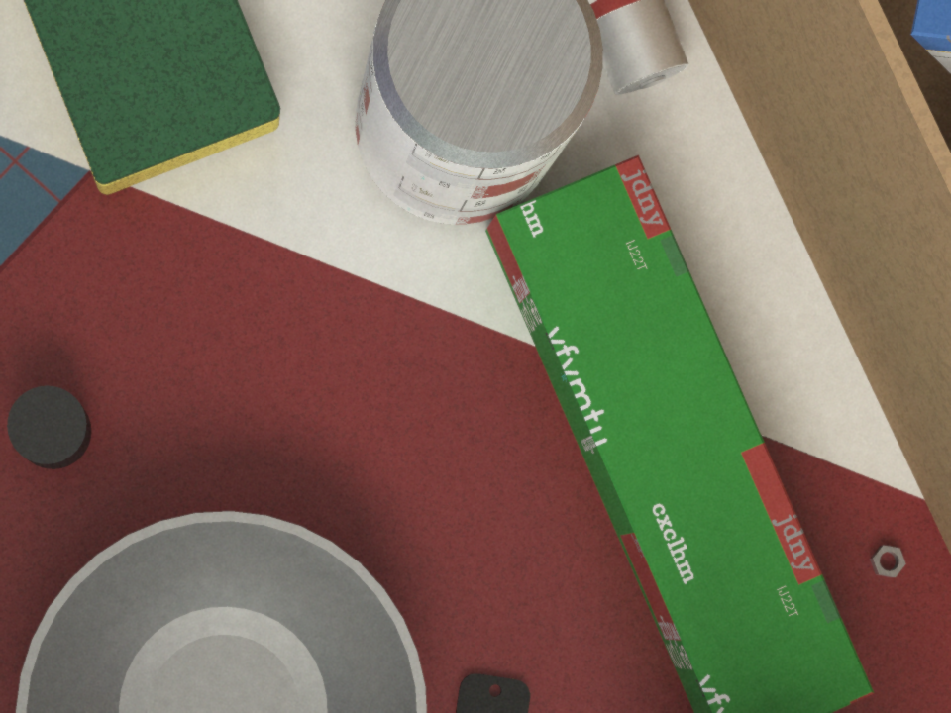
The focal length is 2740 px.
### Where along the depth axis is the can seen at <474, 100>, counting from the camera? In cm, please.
77.4

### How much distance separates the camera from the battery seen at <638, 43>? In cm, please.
87.8

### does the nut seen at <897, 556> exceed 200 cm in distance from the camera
No.

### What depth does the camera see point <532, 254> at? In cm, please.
85.6

